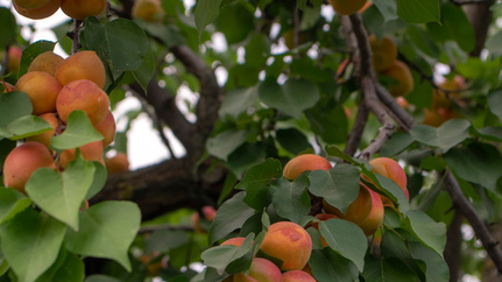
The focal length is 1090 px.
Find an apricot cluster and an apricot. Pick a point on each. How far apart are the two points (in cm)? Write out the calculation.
Apricot cluster: at (291, 256), depth ~ 97.1 cm
Apricot: at (288, 245), depth ~ 97.0 cm
Gap across the image ~ 1.1 cm
Depth gap = 97.1 - 97.0 = 0.1 cm
Total distance = sqrt(gap across the image**2 + depth gap**2) = sqrt(1.1**2 + 0.1**2) = 1.1 cm
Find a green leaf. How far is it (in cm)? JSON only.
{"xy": [30, 245], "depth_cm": 80.2}
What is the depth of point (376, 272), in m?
1.061
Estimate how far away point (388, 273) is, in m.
1.061
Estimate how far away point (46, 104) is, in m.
0.932
